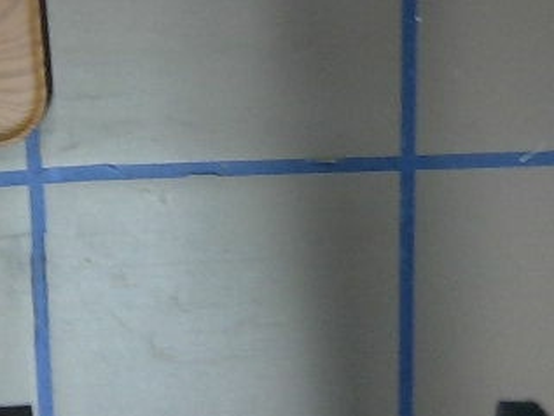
**How much distance lies between the spot at [243, 312] and the spot at [477, 374], point to point, in centimeters?**
~16.2 cm

**How much distance lies between the spot at [210, 163] and the spot at [425, 173], point to point, in centimeters?**
~13.9 cm

**How much distance lies between the spot at [446, 381] and the spot at [147, 112], point to point, in centimeters?**
~26.8 cm

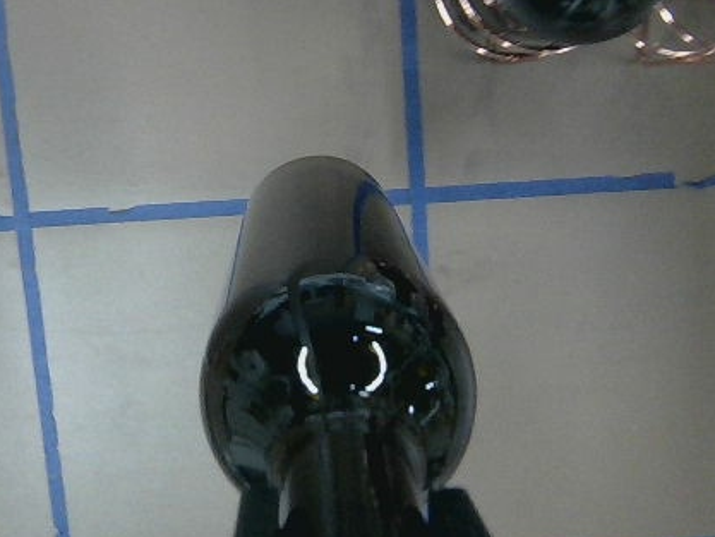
**How much distance lies between the spot at [270, 12] and the spot at [431, 90], point to point, in centimeters?**
~10.5 cm

**How much distance lies between the spot at [448, 392] and the spot at [537, 139], point to point, in centimeters?**
~32.0 cm

**How much distance lies between the spot at [414, 489] and the spot at [708, 263], point to point, in centimeters?**
~40.5 cm

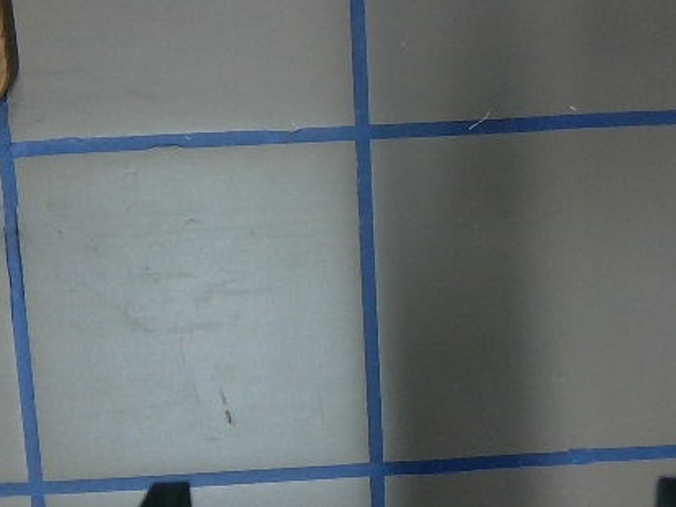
**How much distance lies between the spot at [590, 130] and the spot at [565, 502], point to point, in centimeters?**
~26.8 cm

**How much distance lies between the spot at [621, 378] and the spot at [10, 390], point to point, in centimeters?**
~42.9 cm

**How much distance lies between the spot at [58, 244] and the spot at [508, 422], point to point, in centimeters?**
~33.8 cm

